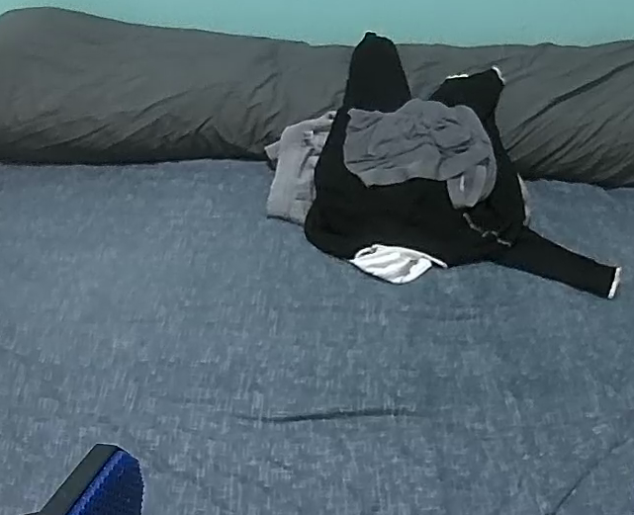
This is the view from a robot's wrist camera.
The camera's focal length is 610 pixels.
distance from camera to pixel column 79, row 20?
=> Depth: 1.148 m.
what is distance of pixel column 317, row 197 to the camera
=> The camera is 0.946 m from pixel column 317, row 197.
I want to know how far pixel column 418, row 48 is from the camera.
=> Roughly 1.216 m from the viewpoint.
